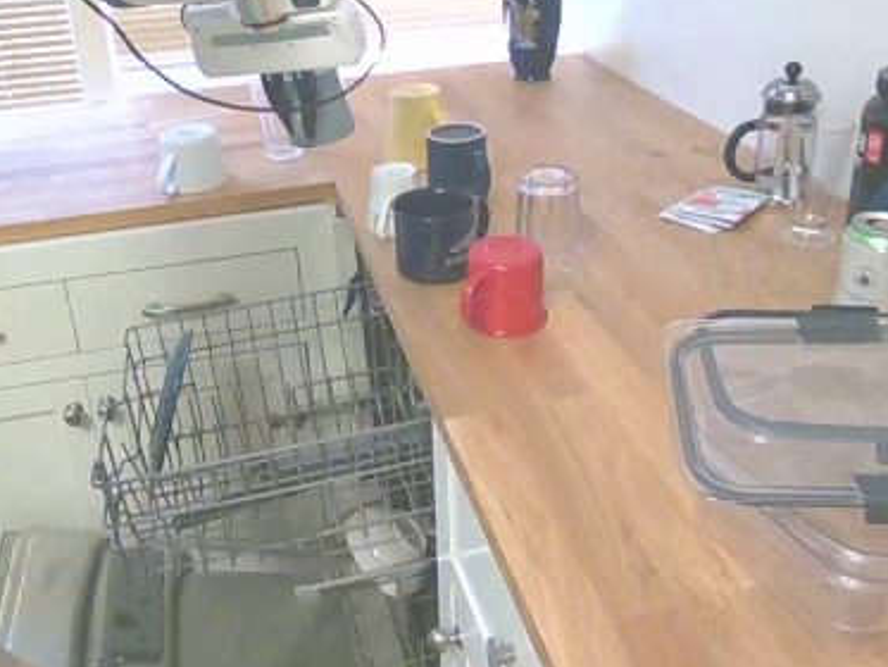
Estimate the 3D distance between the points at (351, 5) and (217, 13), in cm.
15.1
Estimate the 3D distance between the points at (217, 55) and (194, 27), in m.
0.041
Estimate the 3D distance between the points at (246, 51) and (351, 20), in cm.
13.0
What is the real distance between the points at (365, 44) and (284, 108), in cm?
13.1
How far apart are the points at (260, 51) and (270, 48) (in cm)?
1.2
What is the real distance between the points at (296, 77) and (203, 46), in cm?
10.9
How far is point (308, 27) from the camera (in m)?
1.016
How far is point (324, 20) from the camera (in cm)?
100.0
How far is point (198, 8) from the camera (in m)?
1.042
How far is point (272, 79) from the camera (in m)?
1.073
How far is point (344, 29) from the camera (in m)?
1.000
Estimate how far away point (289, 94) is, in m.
1.096
